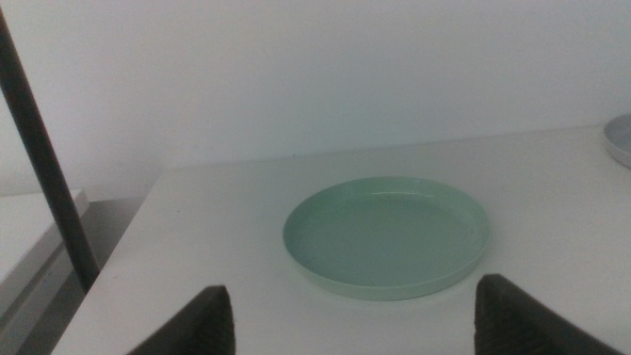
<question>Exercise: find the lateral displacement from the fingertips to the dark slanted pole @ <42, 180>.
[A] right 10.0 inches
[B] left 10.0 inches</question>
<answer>[B] left 10.0 inches</answer>
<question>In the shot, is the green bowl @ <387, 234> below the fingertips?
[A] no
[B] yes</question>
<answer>[A] no</answer>
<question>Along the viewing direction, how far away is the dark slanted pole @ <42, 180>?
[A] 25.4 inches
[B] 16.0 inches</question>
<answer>[B] 16.0 inches</answer>
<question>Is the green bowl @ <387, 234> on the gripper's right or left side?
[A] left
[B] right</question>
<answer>[B] right</answer>
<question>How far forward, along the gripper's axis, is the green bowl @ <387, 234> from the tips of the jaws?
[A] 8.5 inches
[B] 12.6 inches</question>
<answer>[B] 12.6 inches</answer>
